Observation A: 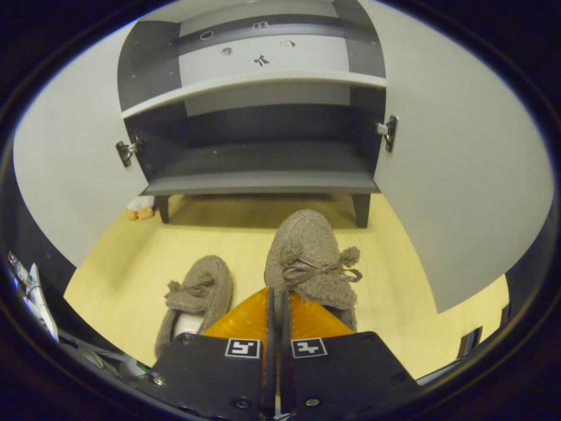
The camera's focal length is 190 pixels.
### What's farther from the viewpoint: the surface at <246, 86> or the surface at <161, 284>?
the surface at <161, 284>

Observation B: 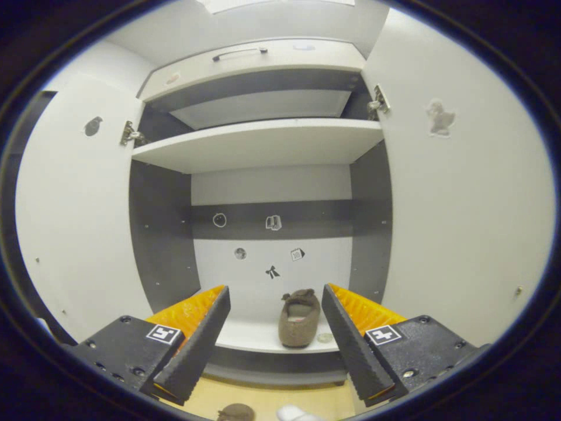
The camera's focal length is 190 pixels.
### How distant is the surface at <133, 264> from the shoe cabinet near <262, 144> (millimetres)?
around 373 millimetres

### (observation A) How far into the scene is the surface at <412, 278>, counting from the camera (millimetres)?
around 258 millimetres

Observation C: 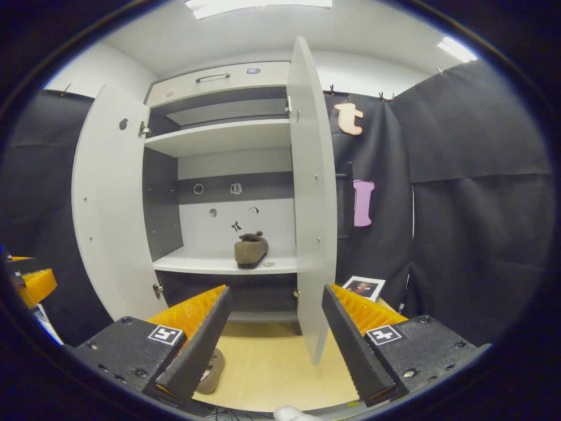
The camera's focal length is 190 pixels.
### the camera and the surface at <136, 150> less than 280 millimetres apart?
no

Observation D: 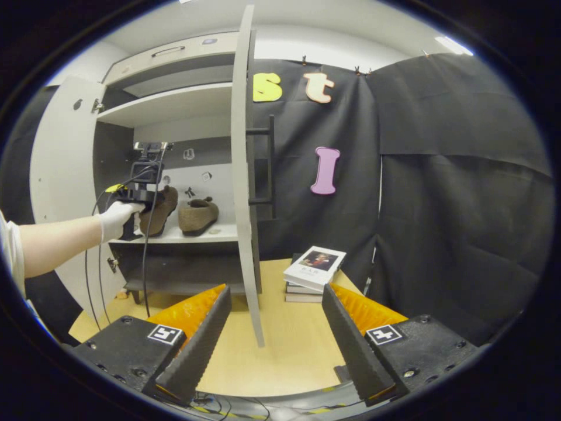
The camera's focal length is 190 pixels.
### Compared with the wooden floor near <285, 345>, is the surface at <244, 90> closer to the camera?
yes

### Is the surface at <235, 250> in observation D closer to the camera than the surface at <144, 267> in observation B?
no

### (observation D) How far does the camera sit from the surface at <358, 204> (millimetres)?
around 1077 millimetres

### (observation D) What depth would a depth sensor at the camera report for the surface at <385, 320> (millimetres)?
around 77 millimetres

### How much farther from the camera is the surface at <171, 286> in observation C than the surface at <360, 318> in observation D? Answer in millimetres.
455 millimetres

